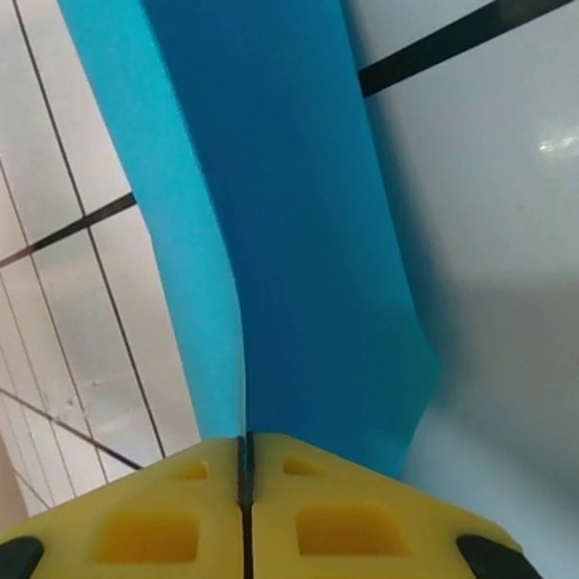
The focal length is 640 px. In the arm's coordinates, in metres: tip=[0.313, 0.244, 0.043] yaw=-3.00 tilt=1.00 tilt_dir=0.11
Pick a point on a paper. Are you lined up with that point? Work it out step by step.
Paper: at (267, 166)
Going straight down, the gripper lands at: (345, 419)
Error right in the image ≈ -0.023 m
Error up in the image ≈ 0.037 m
Image right, in the arm's axes = (cos(yaw), sin(yaw)) = (cos(-3.00), sin(-3.00)) = (-0.990, -0.141)
Image up, in the arm's axes = (-sin(yaw), cos(yaw)) = (0.141, -0.990)
Move = error right × image right + error up × image up = -0.023 × (-0.990, -0.141) + 0.037 × (0.141, -0.990) = (0.028, -0.033) m
New position = tip + move = (0.313, 0.244) + (0.028, -0.033) = (0.341, 0.211) m
Length of the move = √(0.028² + (-0.033)²) = 0.043 m
Lined up (within 0.02 m)? 0.043 ≥ 0.02, so no
